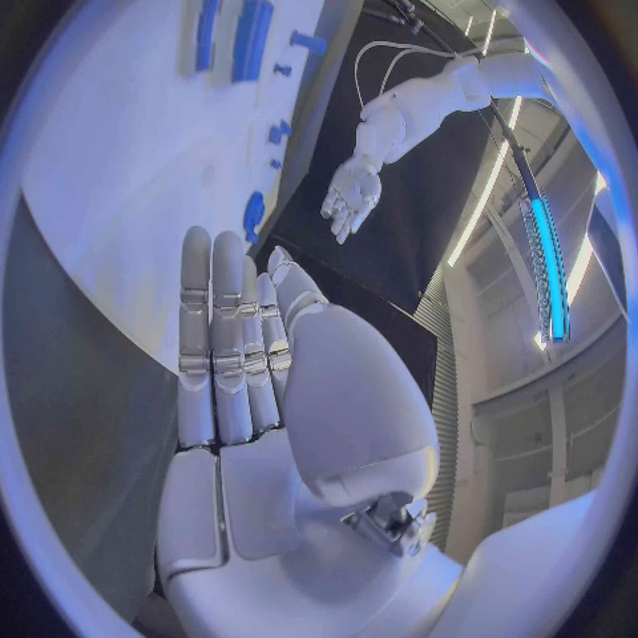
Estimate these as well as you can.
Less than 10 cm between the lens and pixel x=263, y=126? no
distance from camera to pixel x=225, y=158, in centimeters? 15.7 cm
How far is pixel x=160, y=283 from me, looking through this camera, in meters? 0.128 m
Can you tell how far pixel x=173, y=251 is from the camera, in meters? 0.134 m
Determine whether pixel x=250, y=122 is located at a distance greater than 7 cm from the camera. yes
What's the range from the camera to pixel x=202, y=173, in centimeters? 13.2 cm
